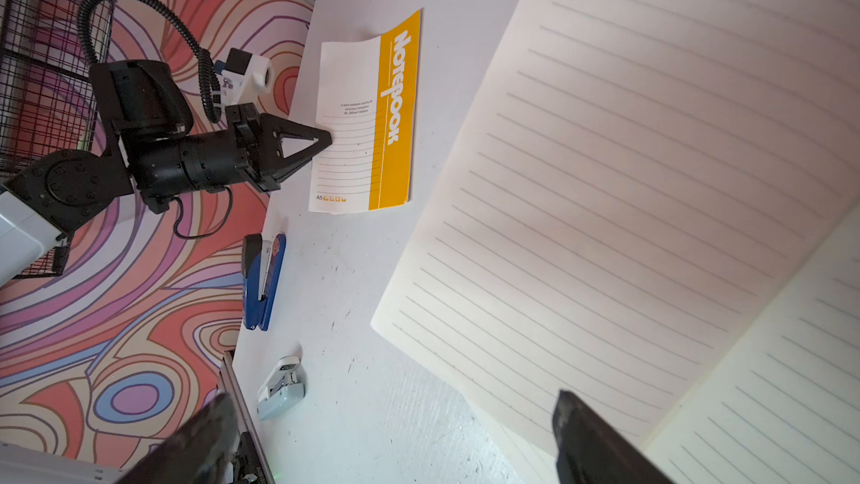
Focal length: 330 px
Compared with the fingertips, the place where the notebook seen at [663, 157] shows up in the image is higher.
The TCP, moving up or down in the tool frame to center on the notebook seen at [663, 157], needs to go 5.3 centimeters up.
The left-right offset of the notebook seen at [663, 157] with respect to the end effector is 10.2 centimeters to the right.
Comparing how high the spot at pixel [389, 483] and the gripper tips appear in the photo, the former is lower.
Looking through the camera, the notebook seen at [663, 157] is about 12.8 centimeters away.
